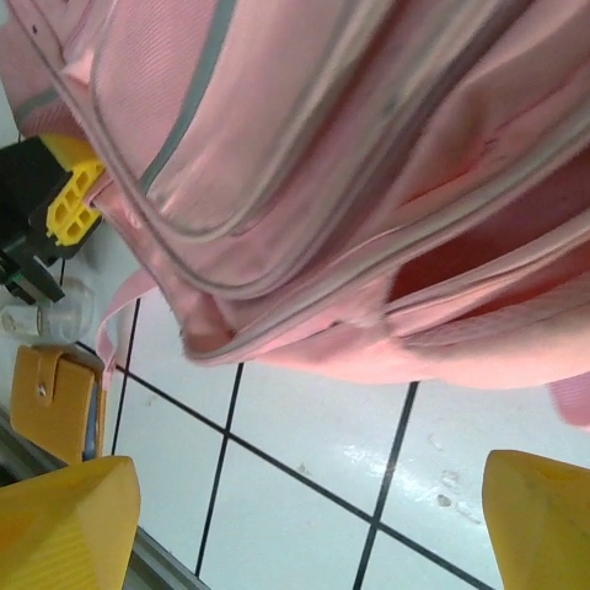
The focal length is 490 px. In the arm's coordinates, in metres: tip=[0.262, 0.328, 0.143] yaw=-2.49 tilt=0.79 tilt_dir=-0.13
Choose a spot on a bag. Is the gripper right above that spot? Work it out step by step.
Bag: at (397, 184)
Where the gripper would land: (491, 396)
Error right in the image ≈ -0.001 m
Error up in the image ≈ 0.068 m
Image right, in the arm's axes = (cos(yaw), sin(yaw)) = (cos(-2.49), sin(-2.49)) = (-0.795, -0.606)
Image up, in the arm's axes = (-sin(yaw), cos(yaw)) = (0.606, -0.795)
Move = error right × image right + error up × image up = -0.001 × (-0.795, -0.606) + 0.068 × (0.606, -0.795) = (0.042, -0.053) m
Goal = tip + move = (0.262, 0.328) + (0.042, -0.053) = (0.304, 0.275) m
Length of the move = √(0.042² + (-0.053)²) = 0.068 m
Lined up (within 0.02 m)? 0.068 ≥ 0.02, so no
